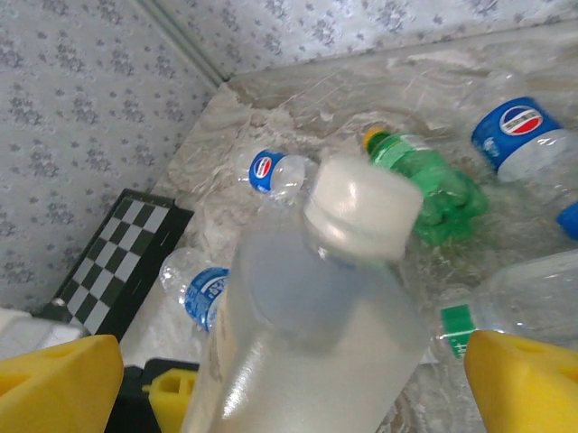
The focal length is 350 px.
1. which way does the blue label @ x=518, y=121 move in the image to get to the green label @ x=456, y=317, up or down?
Down
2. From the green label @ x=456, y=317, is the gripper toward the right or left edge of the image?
Left
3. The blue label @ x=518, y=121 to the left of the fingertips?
No
